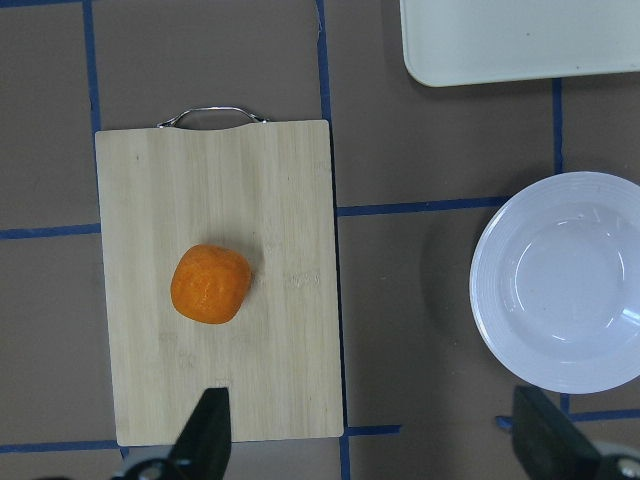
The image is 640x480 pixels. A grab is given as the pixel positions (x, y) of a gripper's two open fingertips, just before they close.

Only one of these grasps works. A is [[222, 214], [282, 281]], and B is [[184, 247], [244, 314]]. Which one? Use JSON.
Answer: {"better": "B", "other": "misses"}

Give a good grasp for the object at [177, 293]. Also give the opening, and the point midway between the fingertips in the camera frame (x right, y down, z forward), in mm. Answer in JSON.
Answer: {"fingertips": [[169, 270], [255, 296]], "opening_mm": 90, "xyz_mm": [-111, 41, 465]}

